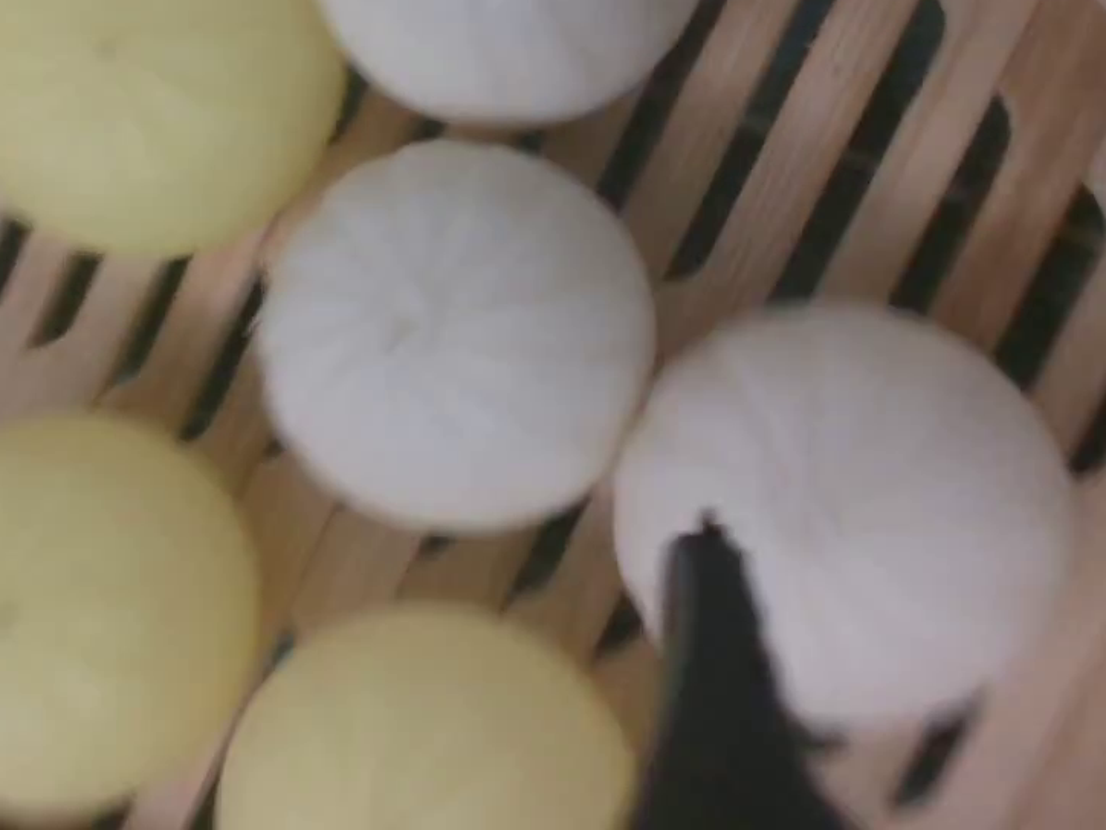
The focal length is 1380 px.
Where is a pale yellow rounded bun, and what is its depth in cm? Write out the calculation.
Position in the image: (428, 725)
Edges: (243, 716), (613, 716)
Size in pixels = 613 - 243 = 370 px
Actual size ≈ 5.2 cm
Distance = focal length × actual size / size in pixels = 1380 × 5.2 / 370 = 19.4 cm
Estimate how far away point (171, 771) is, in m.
0.217
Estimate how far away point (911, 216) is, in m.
0.199
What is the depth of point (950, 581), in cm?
16.6
